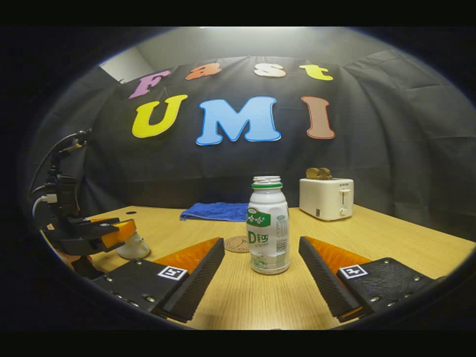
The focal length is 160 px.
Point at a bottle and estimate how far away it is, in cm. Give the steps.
Pixel: (268, 214)
Endpoints: (247, 225), (288, 225)
Apparent size = 288 − 247 = 41 px
Physical size ≈ 5.3 cm
Distance from the camera = focal length × physical size ÷ apparent size = 160 × 5.3 ÷ 41 = 20.7 cm
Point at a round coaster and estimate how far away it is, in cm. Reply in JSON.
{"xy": [235, 244], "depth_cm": 32.2}
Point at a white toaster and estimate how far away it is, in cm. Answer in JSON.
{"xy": [326, 200], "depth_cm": 42.8}
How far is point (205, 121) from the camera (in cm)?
63.7
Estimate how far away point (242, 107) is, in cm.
63.6
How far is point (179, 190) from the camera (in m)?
0.67
